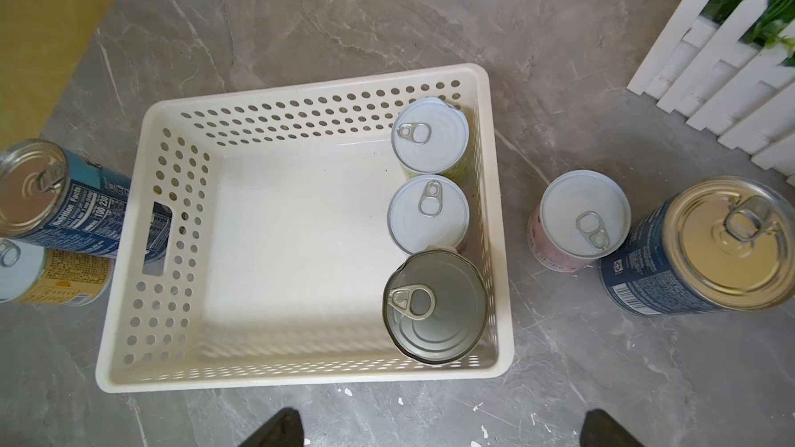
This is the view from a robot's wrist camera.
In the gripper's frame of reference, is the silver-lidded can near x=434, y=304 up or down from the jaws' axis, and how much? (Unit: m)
down 0.033 m
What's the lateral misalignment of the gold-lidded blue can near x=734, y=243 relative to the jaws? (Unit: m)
right 0.197 m
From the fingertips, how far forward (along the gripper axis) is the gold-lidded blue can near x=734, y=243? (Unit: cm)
11.8 cm
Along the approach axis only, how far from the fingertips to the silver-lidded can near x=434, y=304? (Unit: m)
0.108 m
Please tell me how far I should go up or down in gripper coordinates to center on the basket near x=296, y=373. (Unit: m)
down 0.098 m
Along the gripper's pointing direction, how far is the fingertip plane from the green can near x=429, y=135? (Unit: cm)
24.1 cm
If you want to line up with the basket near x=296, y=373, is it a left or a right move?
left
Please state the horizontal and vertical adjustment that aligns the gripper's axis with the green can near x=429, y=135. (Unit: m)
left 0.005 m, then up 0.054 m
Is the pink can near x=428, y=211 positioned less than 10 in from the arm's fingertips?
yes
